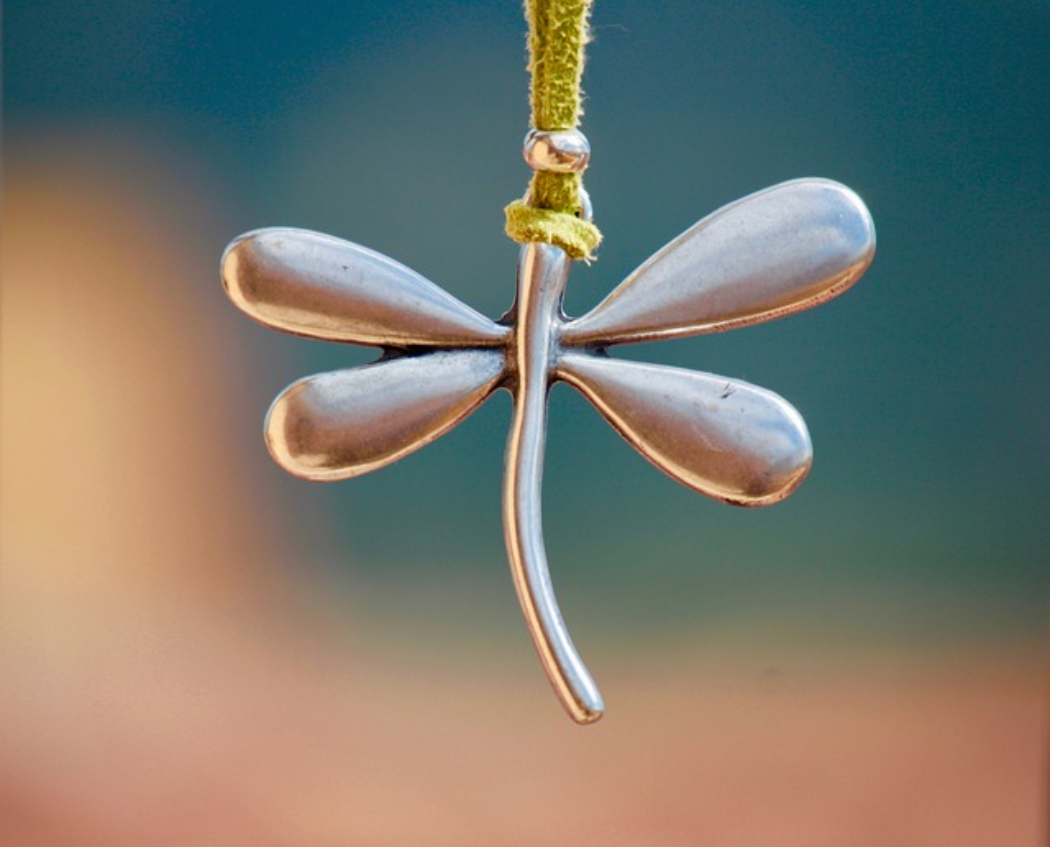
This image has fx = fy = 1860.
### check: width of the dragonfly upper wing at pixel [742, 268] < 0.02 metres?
yes

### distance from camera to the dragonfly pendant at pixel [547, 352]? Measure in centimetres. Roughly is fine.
13 centimetres

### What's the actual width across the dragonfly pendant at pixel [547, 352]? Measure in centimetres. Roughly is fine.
4 centimetres

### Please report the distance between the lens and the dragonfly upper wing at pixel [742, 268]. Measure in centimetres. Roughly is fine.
13 centimetres

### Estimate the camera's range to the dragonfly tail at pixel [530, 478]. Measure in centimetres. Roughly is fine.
12 centimetres

